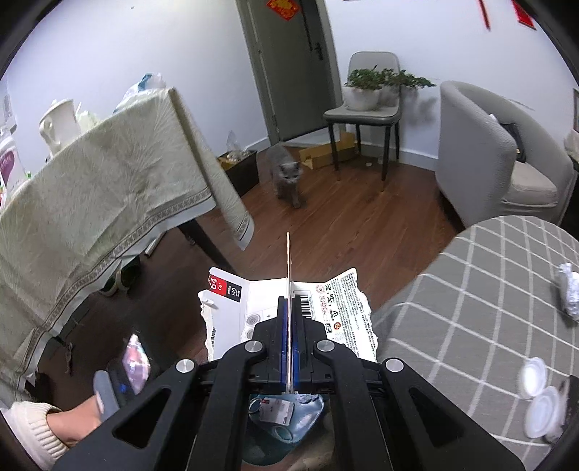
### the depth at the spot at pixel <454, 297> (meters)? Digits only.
0.135

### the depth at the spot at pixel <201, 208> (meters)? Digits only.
0.449

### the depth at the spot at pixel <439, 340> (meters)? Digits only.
0.116

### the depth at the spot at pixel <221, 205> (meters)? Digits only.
0.498

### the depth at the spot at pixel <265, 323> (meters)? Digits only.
0.099

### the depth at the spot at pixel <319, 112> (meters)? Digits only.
2.261

